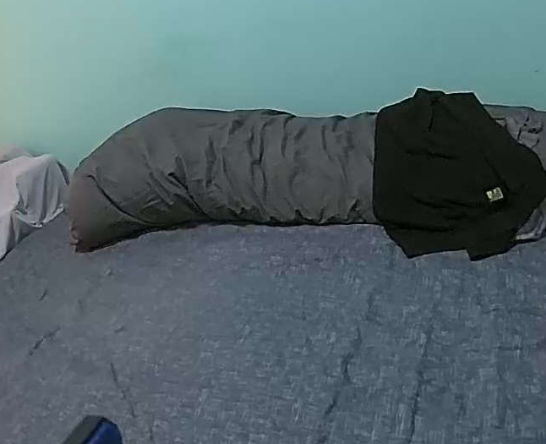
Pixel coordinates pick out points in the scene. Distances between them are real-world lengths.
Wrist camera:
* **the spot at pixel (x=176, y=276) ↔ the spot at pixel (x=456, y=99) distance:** 71 cm
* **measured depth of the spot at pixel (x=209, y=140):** 121 cm
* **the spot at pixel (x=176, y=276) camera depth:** 103 cm
